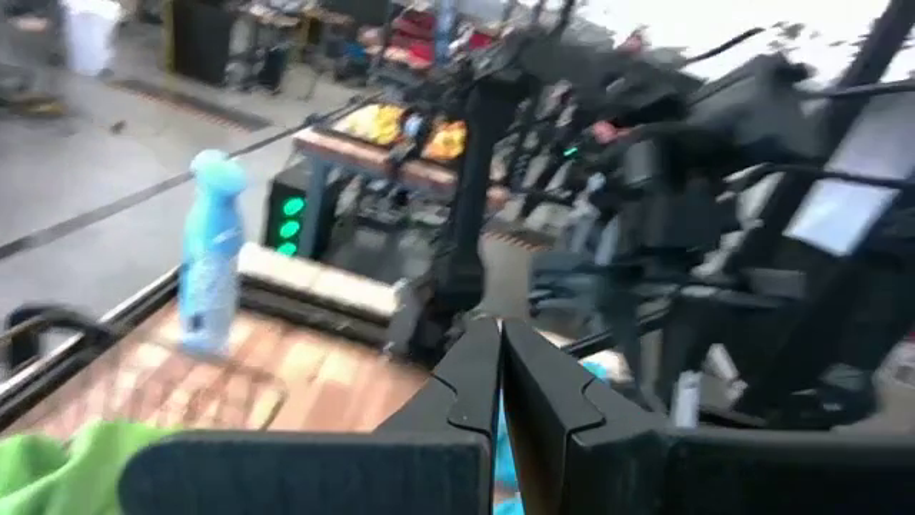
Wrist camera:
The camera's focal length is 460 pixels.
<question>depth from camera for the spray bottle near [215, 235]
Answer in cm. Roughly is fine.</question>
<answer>49</answer>
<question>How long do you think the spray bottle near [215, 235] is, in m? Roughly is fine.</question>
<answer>0.24</answer>
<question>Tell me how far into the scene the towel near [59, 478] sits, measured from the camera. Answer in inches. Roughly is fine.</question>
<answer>11</answer>
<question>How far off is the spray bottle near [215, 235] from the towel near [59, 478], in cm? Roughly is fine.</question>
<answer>27</answer>
